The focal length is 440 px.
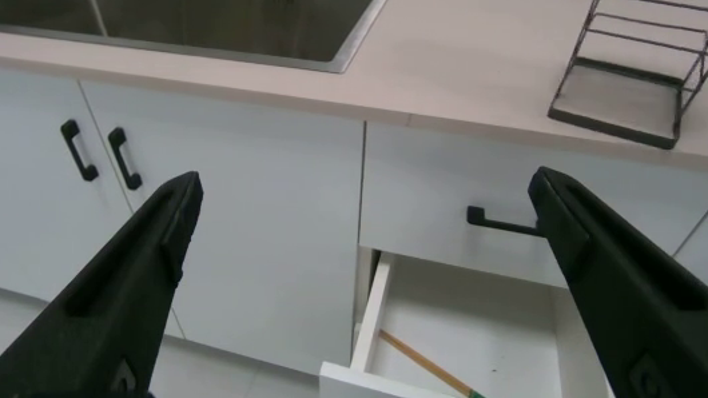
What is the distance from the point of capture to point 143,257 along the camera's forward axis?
9.3 centimetres

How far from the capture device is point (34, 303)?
3.617 ft

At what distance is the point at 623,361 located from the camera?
9.3cm

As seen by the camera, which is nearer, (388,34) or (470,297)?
(388,34)

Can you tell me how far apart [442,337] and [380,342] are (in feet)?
0.355

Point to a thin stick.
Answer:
(432, 365)

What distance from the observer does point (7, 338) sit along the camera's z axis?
3.395 feet

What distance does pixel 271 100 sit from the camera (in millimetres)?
497

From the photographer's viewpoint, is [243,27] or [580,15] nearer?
[580,15]

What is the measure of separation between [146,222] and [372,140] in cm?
42.7

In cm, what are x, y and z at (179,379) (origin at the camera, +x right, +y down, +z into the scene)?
(-40.5, 42.0, 97.9)

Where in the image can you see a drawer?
(473, 353)

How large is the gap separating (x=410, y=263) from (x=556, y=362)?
291 mm

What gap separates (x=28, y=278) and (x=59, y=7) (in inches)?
23.49

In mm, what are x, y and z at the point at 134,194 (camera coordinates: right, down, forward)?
(-353, -7, 682)

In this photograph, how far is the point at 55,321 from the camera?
75 mm

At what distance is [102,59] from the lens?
1.799 ft

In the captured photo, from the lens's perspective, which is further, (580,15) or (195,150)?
(580,15)

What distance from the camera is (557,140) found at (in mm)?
451
